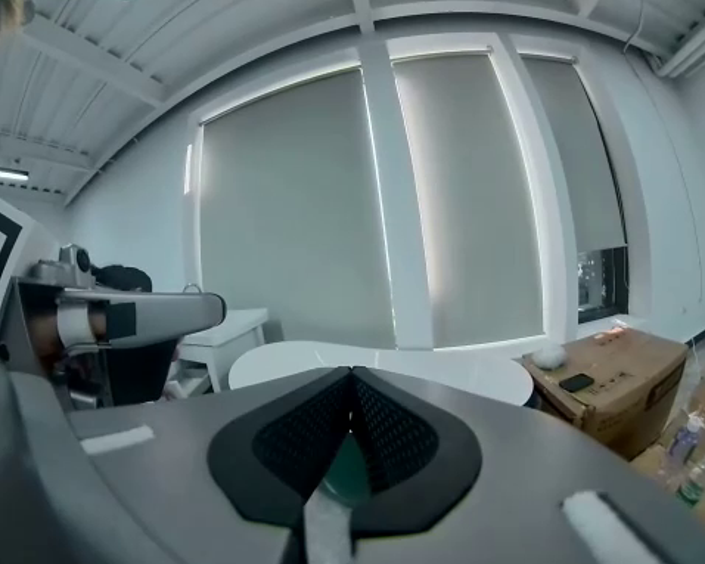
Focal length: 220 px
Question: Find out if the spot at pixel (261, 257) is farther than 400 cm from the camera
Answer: nope

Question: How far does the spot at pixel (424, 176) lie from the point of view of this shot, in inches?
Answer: 48.9 in

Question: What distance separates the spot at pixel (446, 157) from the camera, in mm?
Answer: 1195 mm

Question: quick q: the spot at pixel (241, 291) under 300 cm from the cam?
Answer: yep

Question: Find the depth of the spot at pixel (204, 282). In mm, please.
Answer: 1673 mm

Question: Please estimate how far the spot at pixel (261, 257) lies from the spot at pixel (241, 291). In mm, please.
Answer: 324 mm

